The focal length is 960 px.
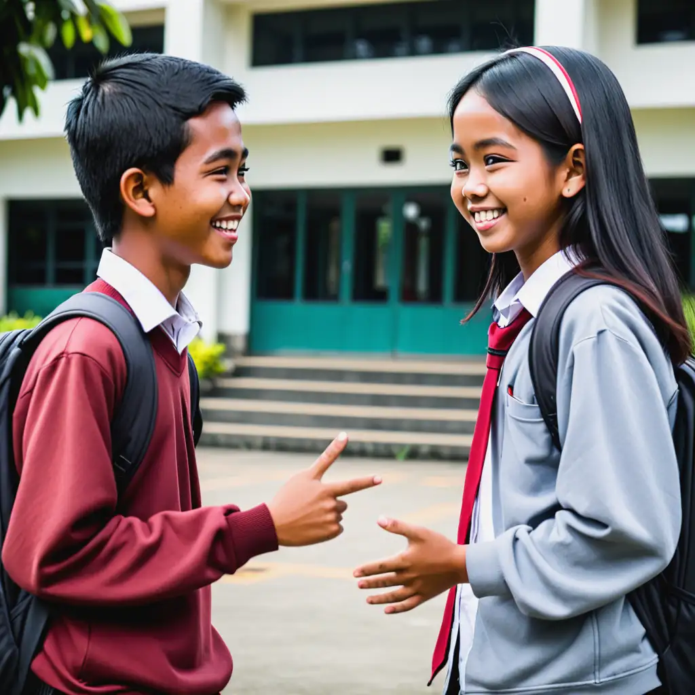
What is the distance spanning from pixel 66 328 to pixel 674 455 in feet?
3.09

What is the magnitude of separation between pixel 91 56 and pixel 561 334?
16.3m

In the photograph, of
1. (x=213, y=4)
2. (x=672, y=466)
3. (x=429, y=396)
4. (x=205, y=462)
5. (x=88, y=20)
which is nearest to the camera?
(x=672, y=466)

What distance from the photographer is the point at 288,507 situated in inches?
58.6

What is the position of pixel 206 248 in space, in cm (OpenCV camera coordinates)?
(-24, -17, 166)

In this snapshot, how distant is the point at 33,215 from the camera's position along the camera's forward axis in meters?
16.5

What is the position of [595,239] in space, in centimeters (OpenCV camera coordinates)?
(40, -17, 156)

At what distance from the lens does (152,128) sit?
5.23ft

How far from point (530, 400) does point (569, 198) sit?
37 cm

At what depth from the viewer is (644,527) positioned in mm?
1394

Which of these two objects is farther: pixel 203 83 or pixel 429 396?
pixel 429 396

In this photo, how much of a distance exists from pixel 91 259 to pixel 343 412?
6.69 metres

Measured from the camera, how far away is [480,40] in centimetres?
1355

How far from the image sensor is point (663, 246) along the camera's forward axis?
163 centimetres

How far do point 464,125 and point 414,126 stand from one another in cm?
1213

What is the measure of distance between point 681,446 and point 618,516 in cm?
24

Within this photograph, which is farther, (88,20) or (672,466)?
(88,20)

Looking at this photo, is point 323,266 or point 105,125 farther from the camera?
point 323,266

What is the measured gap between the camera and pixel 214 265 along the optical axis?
171 cm

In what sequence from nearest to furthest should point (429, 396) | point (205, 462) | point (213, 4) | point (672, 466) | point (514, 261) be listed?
point (672, 466)
point (514, 261)
point (205, 462)
point (429, 396)
point (213, 4)

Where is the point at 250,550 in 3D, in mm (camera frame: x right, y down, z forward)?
(-145, 303, 1439)

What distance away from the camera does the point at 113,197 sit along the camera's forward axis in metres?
1.64

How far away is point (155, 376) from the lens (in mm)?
1522
